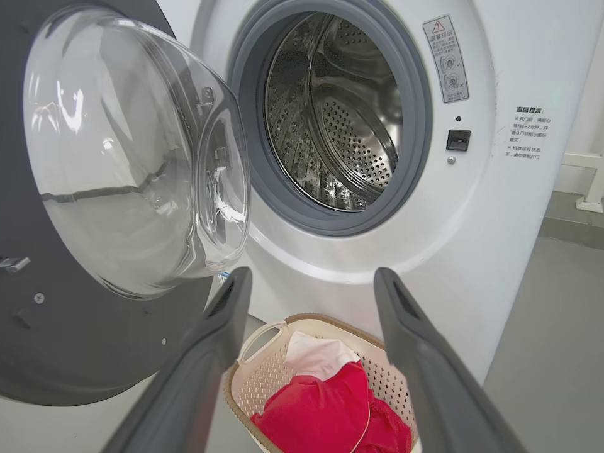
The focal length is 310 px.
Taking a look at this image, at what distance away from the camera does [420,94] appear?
33.2 cm

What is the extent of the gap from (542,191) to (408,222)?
154 mm

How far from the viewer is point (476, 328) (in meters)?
0.398

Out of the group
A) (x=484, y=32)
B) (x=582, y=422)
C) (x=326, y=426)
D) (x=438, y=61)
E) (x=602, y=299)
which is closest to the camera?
(x=484, y=32)

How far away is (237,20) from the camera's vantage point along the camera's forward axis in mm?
421

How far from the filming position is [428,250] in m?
0.399

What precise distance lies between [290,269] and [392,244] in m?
0.204

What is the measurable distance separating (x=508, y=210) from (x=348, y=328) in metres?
0.322

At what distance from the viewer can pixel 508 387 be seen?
1.787 ft

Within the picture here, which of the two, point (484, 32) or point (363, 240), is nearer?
point (484, 32)

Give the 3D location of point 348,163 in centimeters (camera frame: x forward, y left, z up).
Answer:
(74.9, -10.9, 15.5)

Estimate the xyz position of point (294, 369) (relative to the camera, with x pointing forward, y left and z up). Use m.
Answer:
(0.549, 0.016, -0.255)

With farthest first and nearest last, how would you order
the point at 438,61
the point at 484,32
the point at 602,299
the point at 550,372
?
the point at 602,299, the point at 550,372, the point at 438,61, the point at 484,32

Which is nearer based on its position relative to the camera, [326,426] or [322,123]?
[326,426]

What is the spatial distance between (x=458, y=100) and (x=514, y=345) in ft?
1.801

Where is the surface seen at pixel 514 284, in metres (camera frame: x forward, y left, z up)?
(0.345, -0.240, -0.066)

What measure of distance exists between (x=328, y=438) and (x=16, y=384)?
36.1cm

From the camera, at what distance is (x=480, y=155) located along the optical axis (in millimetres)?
323

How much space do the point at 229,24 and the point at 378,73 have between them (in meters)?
0.310

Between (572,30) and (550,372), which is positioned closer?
(572,30)

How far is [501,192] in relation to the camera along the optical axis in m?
0.314

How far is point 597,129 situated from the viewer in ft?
2.875

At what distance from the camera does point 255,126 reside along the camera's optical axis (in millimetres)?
542
